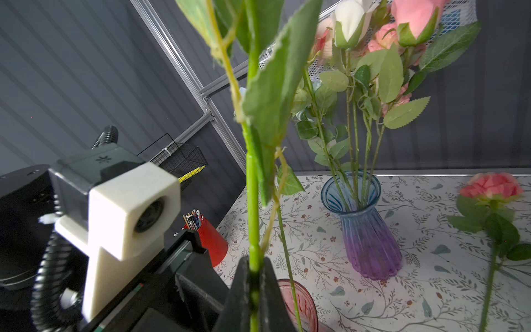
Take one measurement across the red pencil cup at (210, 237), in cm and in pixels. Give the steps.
Physical size ~ 16.1 cm
Edges: (201, 219), (222, 259)
Size in the image = sqrt((222 - 201)**2 + (259 - 219)**2) = 45 px
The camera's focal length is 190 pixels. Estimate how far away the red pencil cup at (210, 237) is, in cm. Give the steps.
Depth = focal length * physical size / size in the image = 190 * 16.1 / 45 = 68.0 cm
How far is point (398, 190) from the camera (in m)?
0.527
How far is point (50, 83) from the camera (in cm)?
54.0
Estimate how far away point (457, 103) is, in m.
0.421
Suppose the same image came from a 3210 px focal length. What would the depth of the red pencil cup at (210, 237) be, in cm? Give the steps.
Depth = focal length * physical size / size in the image = 3210 * 16.1 / 45 = 1148.5 cm
